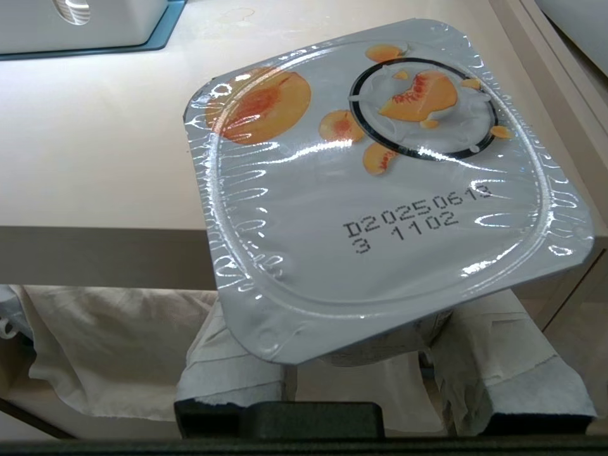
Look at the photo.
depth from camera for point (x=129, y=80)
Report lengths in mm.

477mm

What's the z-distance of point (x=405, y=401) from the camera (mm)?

650mm

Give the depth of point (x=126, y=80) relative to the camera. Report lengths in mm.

477mm

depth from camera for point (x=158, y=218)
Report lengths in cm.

32.4cm

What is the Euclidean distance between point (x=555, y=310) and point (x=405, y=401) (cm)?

35.1cm

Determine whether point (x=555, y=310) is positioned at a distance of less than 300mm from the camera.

no

